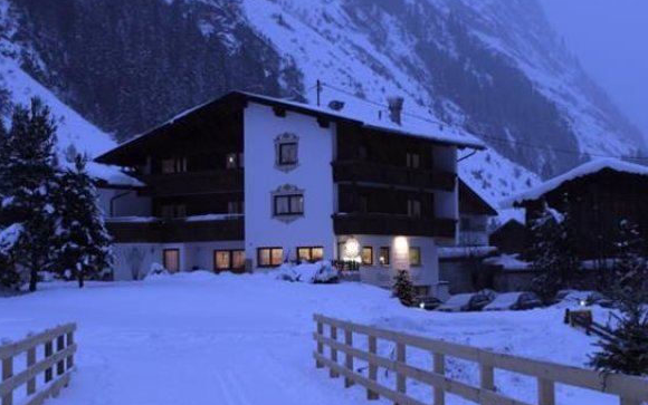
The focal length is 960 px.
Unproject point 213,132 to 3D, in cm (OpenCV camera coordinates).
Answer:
(-627, -401, 5454)

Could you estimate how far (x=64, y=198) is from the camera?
4035cm

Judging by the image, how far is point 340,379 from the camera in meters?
16.7

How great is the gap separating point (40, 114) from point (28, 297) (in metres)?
9.12

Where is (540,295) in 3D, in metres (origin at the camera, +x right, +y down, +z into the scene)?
(11.22, 4.81, 49.47)

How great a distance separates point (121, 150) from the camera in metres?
55.1

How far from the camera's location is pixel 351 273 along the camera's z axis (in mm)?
44553

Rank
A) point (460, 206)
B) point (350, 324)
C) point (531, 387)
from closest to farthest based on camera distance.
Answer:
1. point (350, 324)
2. point (531, 387)
3. point (460, 206)

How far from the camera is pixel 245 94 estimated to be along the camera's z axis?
51.4 meters

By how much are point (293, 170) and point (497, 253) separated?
32.0 metres

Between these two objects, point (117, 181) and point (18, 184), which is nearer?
point (18, 184)

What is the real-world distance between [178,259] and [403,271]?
16286 millimetres

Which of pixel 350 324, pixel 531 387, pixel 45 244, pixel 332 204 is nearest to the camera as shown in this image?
pixel 350 324

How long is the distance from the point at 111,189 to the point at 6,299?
19579 millimetres

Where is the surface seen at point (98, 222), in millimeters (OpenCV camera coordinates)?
(-9638, 861, 41022)

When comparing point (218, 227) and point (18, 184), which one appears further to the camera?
point (218, 227)

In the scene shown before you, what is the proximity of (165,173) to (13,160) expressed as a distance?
609 inches

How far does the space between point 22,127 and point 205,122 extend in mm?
15124

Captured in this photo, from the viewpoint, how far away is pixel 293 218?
50.8 m

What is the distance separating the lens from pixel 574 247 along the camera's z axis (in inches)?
1976

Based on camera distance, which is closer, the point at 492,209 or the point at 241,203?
the point at 241,203

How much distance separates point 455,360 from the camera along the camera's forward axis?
68.0ft

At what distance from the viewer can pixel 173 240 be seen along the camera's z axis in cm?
5398
